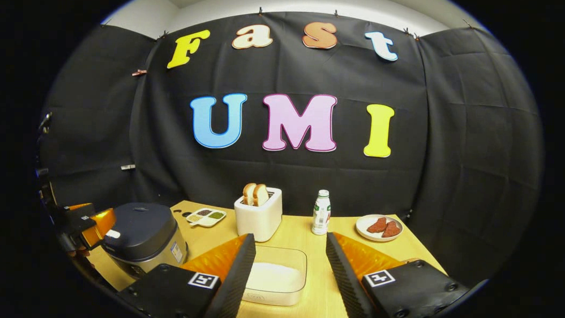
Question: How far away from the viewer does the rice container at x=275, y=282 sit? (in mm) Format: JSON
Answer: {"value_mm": 331}

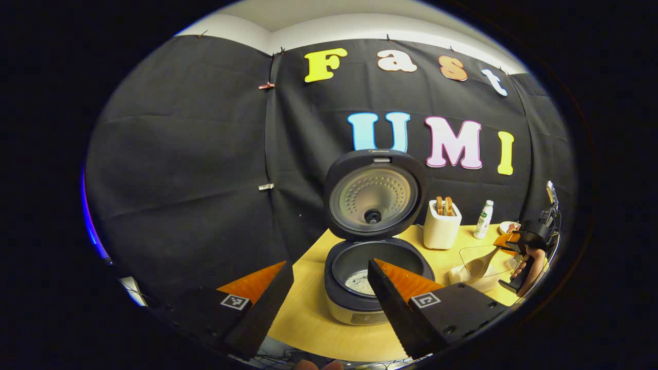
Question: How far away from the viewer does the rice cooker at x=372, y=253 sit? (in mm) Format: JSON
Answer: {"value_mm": 397}

